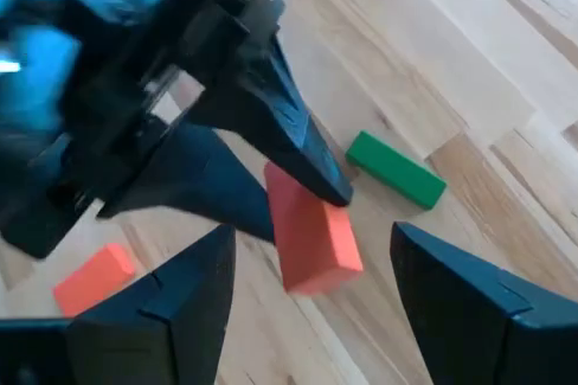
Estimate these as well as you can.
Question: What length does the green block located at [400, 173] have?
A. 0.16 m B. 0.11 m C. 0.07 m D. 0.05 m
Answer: C. 0.07 m

